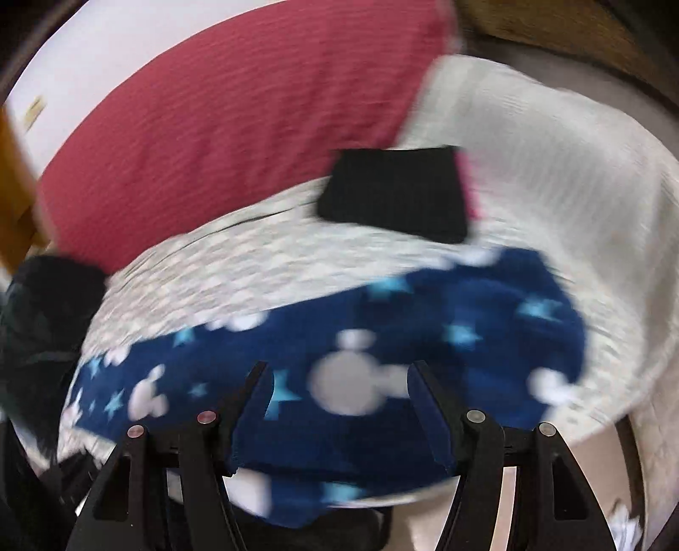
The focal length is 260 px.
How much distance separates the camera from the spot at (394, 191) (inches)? 17.0in
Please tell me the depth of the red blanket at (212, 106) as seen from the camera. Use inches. 15.1in
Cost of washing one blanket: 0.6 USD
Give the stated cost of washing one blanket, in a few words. 0.6 USD
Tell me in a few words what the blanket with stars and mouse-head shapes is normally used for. keeping someone warm
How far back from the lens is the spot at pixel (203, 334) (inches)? 12.6in
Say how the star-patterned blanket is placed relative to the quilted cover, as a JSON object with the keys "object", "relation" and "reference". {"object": "star-patterned blanket", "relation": "on", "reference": "quilted cover"}
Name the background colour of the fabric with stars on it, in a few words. navy blue
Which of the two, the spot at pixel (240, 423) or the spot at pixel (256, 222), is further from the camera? The spot at pixel (256, 222)
